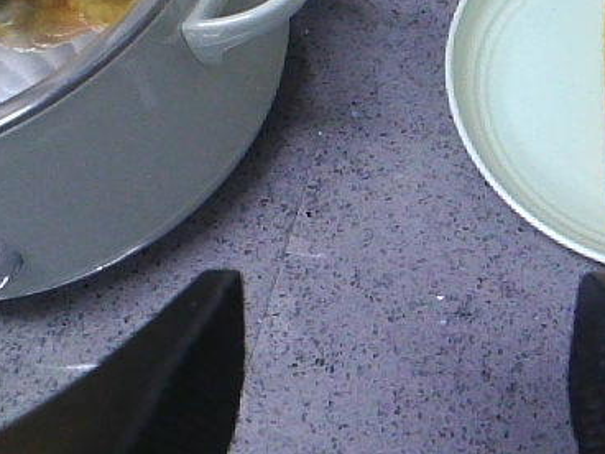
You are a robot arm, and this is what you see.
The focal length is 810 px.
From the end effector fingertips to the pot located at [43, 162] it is 190 millimetres.
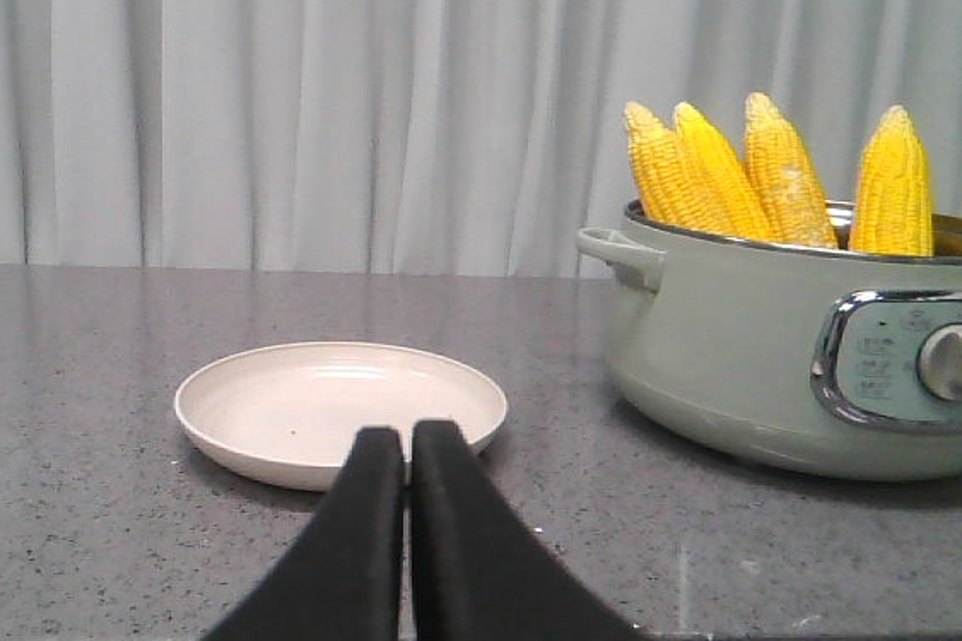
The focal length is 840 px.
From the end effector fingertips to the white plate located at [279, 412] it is 417 millimetres.
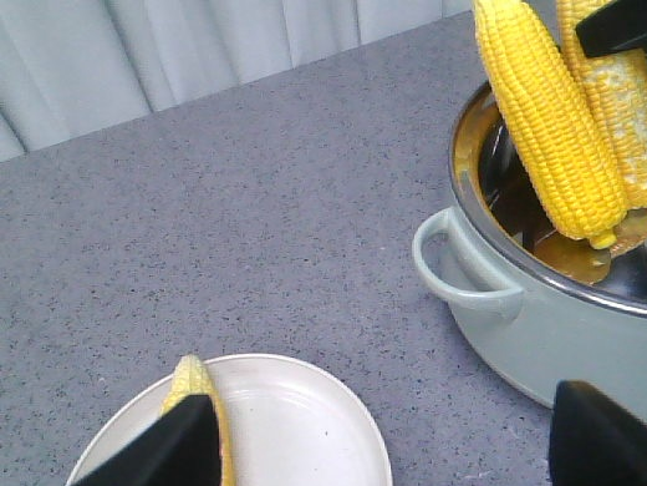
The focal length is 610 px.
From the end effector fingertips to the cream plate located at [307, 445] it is 288 millimetres.
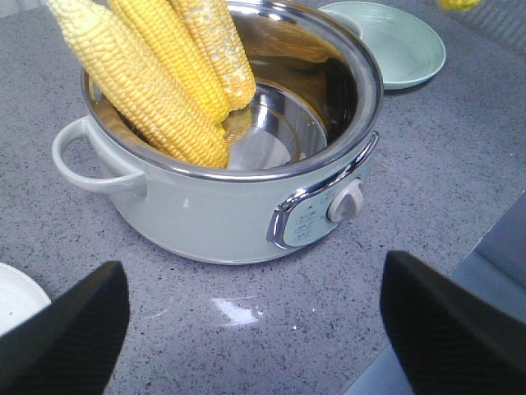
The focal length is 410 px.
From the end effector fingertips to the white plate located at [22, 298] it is 273 millimetres.
